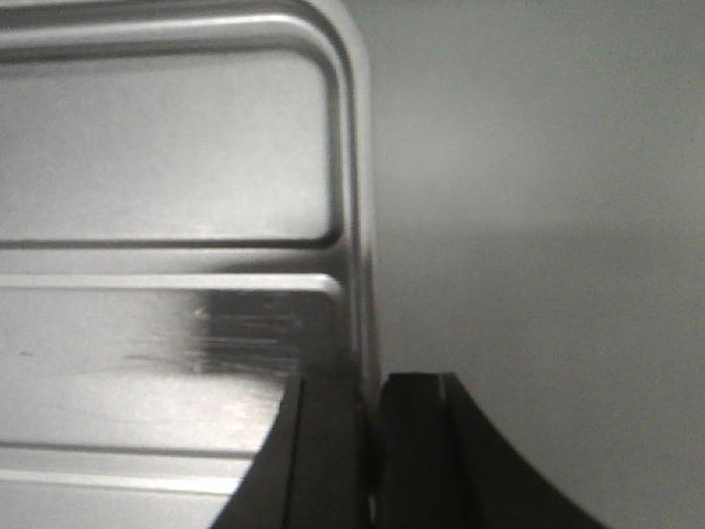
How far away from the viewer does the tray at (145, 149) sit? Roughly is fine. 14 centimeters
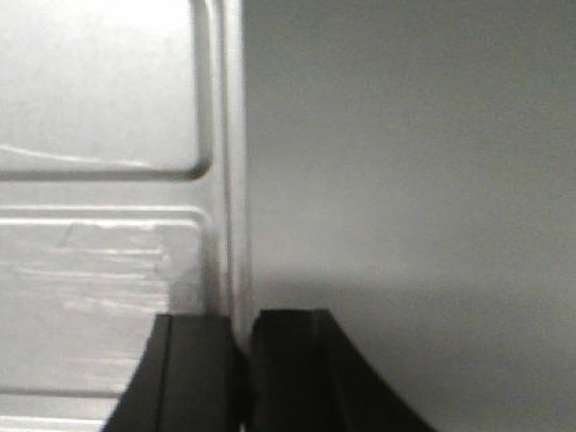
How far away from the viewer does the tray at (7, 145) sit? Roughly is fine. 12 centimeters
